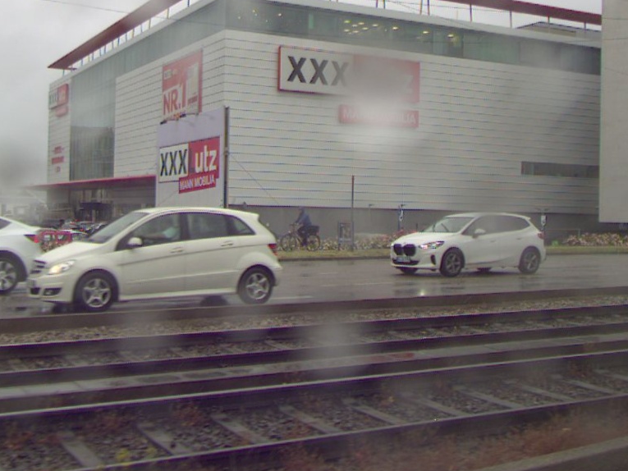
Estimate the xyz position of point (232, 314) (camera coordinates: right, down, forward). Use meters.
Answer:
(-1.22, 1.11, 11.88)

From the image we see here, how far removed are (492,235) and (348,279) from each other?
588 cm

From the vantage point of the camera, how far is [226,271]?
43.3 feet

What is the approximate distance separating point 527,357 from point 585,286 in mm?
7553

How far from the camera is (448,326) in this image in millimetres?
12229

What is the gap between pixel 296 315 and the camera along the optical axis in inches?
478

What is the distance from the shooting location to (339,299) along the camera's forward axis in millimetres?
13136

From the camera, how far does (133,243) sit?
1238cm

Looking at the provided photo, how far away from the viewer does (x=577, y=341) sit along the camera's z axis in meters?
10.5

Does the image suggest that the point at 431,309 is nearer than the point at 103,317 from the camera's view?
No

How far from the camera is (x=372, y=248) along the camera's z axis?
31810 mm

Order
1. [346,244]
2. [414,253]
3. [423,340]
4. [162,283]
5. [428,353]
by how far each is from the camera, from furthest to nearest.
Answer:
[346,244] → [414,253] → [162,283] → [423,340] → [428,353]

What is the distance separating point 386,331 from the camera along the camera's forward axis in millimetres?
11534

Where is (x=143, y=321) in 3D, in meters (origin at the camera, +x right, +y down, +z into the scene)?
(-2.37, 1.14, 11.02)

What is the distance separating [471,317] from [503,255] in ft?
31.6

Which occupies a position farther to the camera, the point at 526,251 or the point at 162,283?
the point at 526,251

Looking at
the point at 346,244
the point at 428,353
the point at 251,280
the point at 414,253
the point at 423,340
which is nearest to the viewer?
the point at 428,353

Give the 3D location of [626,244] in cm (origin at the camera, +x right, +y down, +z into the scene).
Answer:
(1408, 28, 3958)

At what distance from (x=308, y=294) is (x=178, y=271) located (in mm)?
2073

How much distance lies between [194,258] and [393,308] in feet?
10.7

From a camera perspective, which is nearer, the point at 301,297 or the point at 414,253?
the point at 301,297

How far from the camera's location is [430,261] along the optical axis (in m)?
21.0

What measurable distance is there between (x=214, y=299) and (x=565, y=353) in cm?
563
